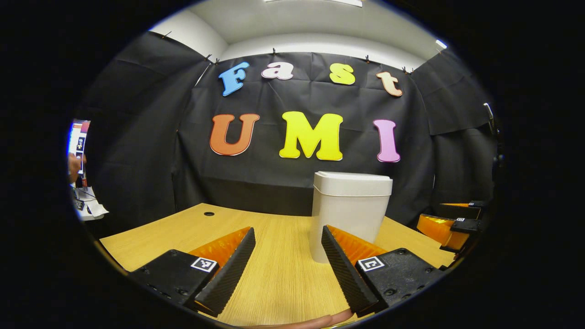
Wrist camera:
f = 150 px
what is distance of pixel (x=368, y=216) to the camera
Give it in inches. 11.2 inches
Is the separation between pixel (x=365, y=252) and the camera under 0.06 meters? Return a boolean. False
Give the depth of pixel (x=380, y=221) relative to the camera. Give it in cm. 28.6 centimeters
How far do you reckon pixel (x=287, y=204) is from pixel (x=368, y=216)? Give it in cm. 48.4 centimeters
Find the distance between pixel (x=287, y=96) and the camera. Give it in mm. 748 millimeters
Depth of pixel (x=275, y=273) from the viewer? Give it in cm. 26.1 centimeters
